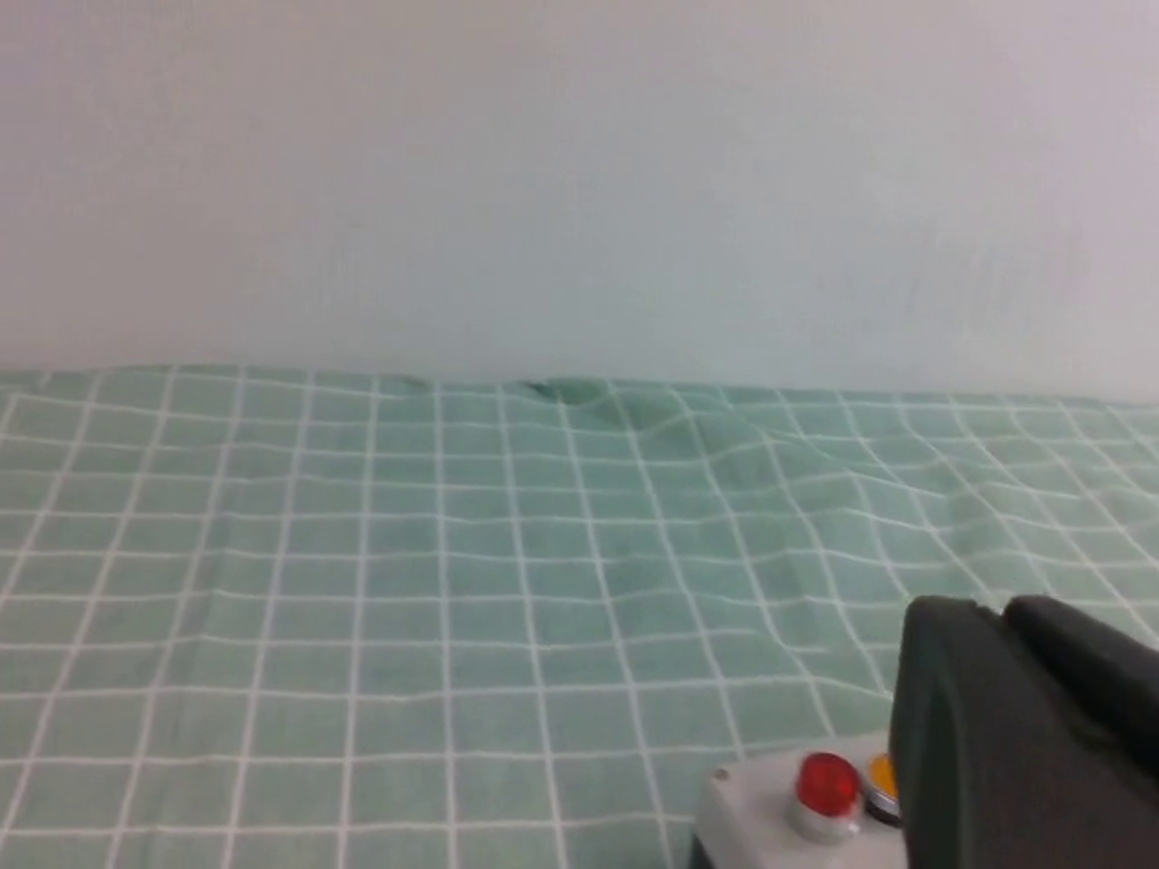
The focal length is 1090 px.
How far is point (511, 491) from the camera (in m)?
0.747
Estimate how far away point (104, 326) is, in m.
0.814
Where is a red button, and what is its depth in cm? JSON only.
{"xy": [826, 779], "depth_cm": 42.6}
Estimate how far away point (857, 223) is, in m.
0.834
